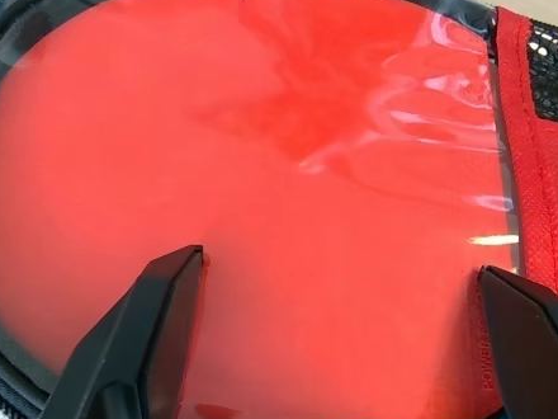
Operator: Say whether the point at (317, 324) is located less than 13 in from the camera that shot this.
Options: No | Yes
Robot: Yes
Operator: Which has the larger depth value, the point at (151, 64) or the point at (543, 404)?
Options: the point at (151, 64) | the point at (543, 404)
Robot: the point at (151, 64)
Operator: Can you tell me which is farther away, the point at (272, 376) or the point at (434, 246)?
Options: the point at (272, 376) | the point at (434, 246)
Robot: the point at (434, 246)
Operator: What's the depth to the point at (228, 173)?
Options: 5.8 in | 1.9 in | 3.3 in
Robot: 5.8 in
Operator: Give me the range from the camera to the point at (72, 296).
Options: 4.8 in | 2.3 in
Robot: 4.8 in
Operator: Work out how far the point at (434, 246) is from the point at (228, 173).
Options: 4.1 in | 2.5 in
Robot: 2.5 in
